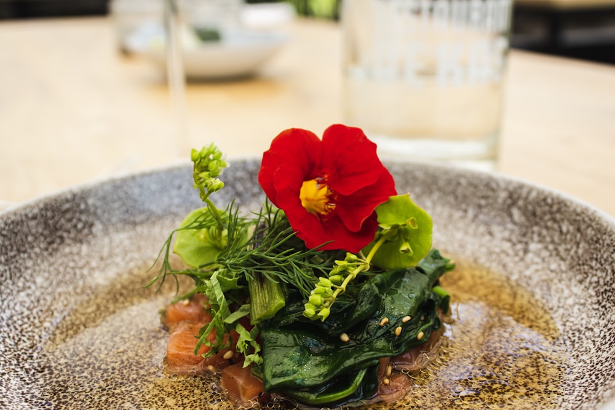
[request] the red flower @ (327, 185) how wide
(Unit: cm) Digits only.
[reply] 4.7
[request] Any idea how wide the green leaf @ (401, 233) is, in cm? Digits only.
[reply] 1.9
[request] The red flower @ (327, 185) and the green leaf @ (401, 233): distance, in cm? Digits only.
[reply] 3.2
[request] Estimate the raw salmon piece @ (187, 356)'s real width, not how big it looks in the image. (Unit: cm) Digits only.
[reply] 1.8
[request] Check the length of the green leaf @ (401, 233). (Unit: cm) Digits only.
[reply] 2.7
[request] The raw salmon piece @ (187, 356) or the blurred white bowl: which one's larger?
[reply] blurred white bowl
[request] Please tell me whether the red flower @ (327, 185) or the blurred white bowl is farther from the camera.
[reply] blurred white bowl
